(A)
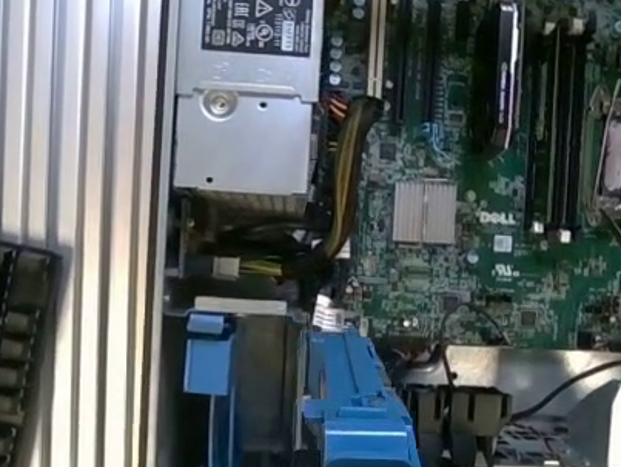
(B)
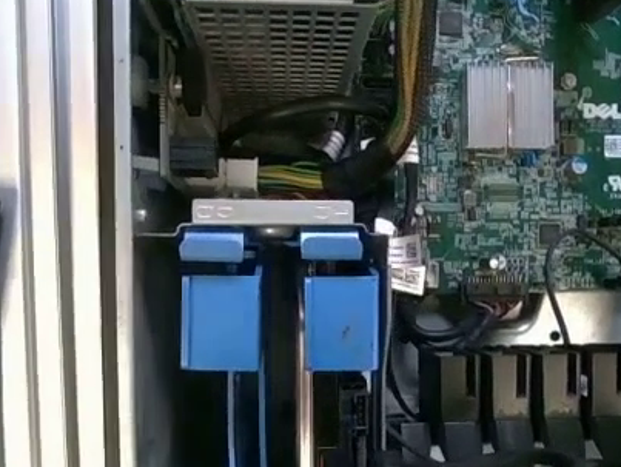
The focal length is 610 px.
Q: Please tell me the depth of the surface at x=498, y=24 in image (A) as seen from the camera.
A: around 382 mm
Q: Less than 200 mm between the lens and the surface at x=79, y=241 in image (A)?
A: no
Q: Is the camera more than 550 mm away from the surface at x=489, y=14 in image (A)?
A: no
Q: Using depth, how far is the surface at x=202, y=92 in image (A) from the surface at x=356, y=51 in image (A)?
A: around 183 mm
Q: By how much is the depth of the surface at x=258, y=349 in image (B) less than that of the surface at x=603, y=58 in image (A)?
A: 282 mm
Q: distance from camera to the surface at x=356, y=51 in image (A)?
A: around 439 mm
